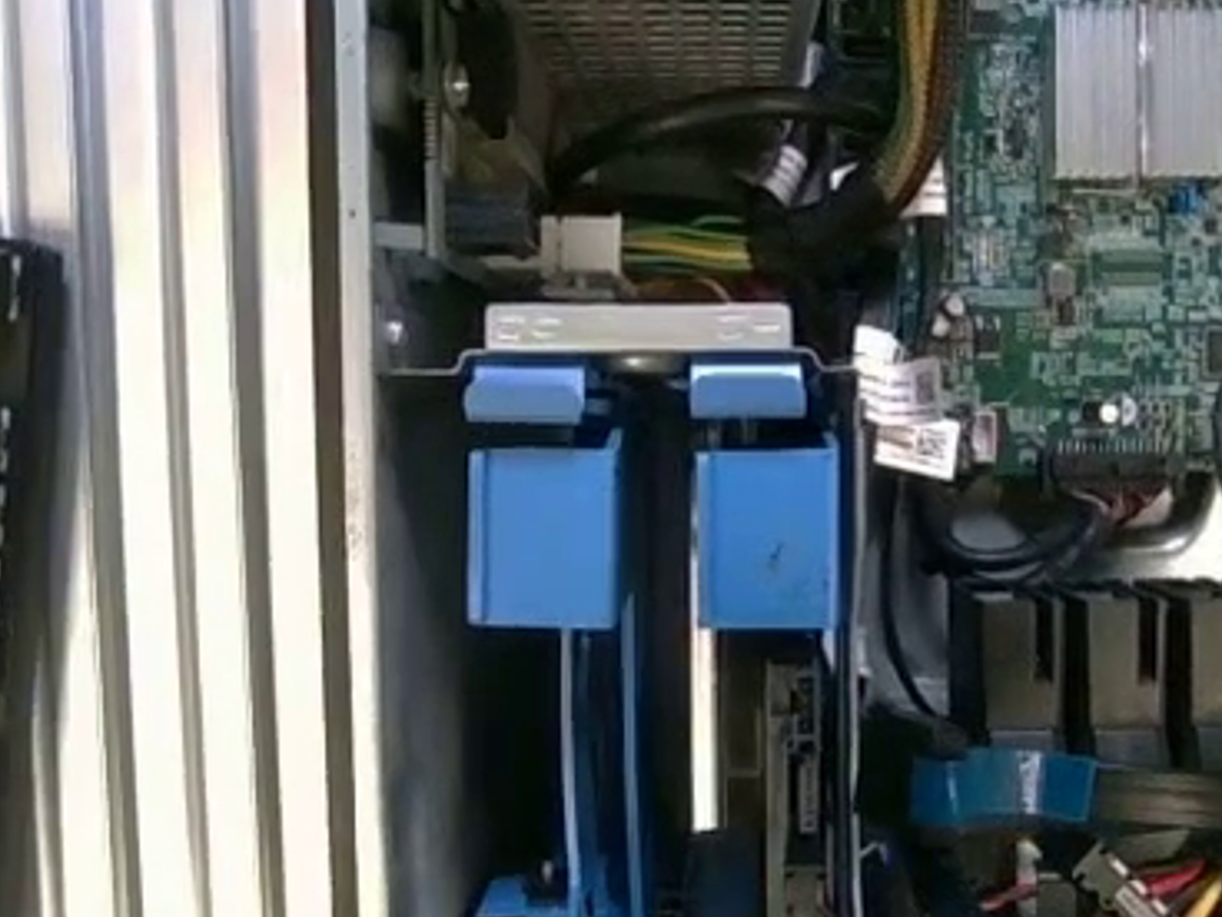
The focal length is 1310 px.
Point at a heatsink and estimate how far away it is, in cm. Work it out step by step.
Location: (1143, 71)
Edges: (1141, 1), (1145, 181)
Apparent span = sqrt((1145 - 1141)^2 + (181 - 1)^2) = 180 px
Physical span ≈ 4.3 cm
Depth = focal length * physical span / apparent span = 1310 * 4.3 / 180 = 31.3 cm
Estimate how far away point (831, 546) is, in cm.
19.2
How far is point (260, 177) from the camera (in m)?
0.34
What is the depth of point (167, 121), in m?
0.34
